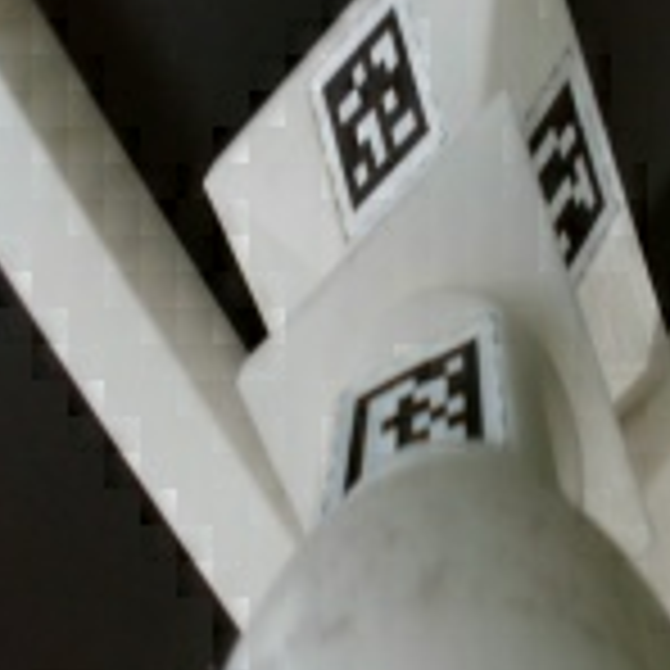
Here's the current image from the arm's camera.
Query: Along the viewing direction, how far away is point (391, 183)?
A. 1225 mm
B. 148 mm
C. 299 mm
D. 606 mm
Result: B. 148 mm
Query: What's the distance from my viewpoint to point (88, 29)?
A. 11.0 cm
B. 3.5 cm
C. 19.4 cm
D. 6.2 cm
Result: C. 19.4 cm
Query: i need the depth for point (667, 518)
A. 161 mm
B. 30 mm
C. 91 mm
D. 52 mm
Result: A. 161 mm
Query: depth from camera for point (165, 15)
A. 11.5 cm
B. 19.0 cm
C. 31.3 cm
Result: B. 19.0 cm
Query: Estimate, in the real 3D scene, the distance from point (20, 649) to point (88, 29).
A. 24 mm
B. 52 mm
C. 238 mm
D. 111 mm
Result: D. 111 mm
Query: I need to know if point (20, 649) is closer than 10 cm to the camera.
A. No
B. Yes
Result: A. No
